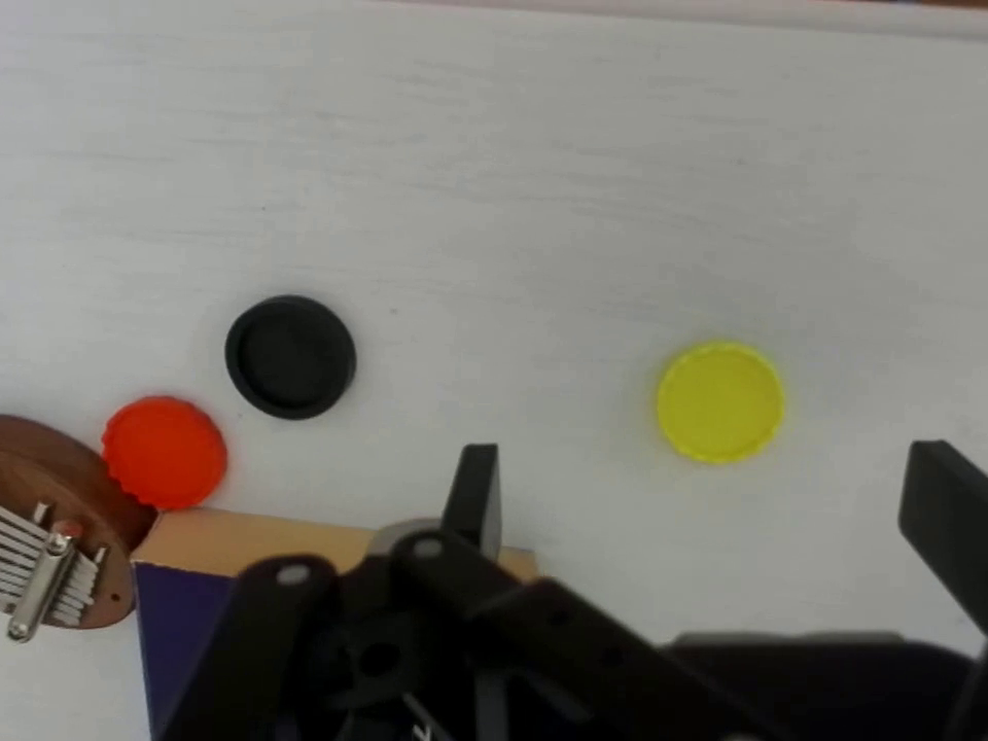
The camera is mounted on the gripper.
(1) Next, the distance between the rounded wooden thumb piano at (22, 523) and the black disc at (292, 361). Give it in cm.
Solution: 8.2 cm
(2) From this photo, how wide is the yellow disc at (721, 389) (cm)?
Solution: 3.1 cm
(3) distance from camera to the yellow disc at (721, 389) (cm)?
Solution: 19.0 cm
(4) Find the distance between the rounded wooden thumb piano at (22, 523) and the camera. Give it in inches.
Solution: 7.7 in
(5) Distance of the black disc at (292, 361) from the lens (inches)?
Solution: 7.7 in
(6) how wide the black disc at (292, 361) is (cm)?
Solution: 3.1 cm
